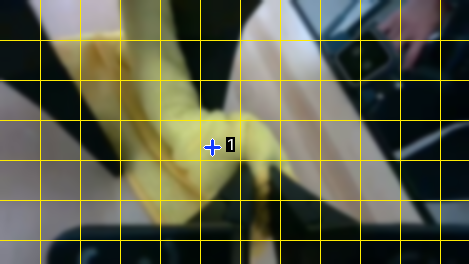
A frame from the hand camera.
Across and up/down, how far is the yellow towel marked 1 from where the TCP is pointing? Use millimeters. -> Left 20mm, up 15mm
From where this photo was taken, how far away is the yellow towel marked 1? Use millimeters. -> 102mm
